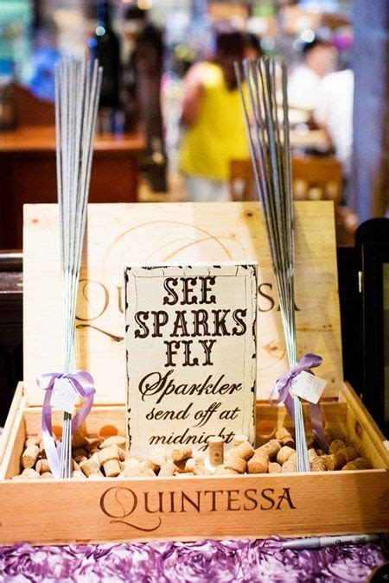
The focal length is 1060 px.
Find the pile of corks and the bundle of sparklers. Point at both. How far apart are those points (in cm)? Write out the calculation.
Pile of corks: at (188, 459), depth ≈ 154.1 cm
Bundle of sparklers: at (73, 191), depth ≈ 159.8 cm
Difference in the image plane ≈ 43.0 cm
Depth difference = 159.8 - 154.1 = 5.7 cm
Total distance = √(difference in the image plane² + depth difference²) = √(43.0² + 5.7²) = 43.4 cm
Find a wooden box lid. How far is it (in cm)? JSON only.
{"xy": [171, 245], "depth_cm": 165.4}
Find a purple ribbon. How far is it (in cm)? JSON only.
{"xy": [79, 418], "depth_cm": 156.4}
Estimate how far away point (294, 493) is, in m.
1.429
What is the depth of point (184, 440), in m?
1.552
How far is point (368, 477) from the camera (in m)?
1.427
